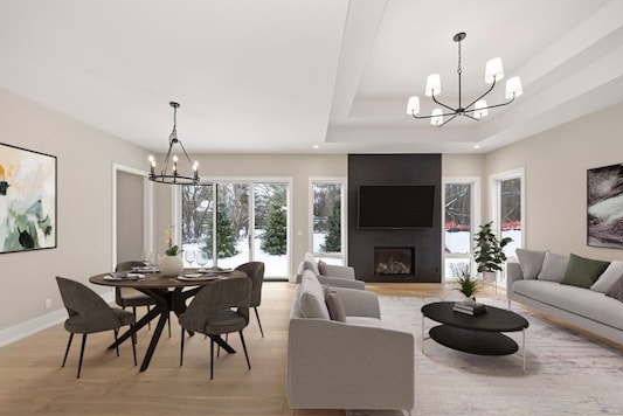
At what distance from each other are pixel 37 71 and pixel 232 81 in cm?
178

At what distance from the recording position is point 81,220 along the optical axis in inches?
172

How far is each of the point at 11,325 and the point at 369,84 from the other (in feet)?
16.9

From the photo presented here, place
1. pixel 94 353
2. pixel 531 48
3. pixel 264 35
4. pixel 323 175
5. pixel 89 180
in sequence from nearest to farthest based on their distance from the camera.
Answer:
1. pixel 264 35
2. pixel 94 353
3. pixel 531 48
4. pixel 89 180
5. pixel 323 175

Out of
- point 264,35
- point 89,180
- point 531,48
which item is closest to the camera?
point 264,35

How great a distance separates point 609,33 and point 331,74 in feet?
8.11

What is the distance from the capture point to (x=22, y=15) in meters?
2.22

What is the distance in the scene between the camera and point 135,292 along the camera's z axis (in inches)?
220

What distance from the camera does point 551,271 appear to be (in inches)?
170

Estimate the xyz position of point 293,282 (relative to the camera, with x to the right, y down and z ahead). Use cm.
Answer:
(-36, 152, 636)

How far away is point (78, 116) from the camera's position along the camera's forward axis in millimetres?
4213

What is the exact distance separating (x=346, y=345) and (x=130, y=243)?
5.85m

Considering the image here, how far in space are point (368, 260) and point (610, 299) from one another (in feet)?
12.6

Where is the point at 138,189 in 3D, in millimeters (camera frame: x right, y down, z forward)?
(-3522, -356, 6440)

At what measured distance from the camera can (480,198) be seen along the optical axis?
21.7 feet

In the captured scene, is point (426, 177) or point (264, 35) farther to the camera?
point (426, 177)

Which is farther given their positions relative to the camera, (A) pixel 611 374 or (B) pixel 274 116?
(B) pixel 274 116

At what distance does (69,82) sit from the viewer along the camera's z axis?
323 centimetres

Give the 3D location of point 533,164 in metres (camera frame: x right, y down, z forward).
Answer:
(3.64, -0.71, 5.27)

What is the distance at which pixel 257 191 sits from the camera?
6611 mm

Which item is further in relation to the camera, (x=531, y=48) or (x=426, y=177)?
(x=426, y=177)

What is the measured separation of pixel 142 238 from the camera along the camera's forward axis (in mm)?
6404

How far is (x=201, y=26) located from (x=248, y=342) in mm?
2956
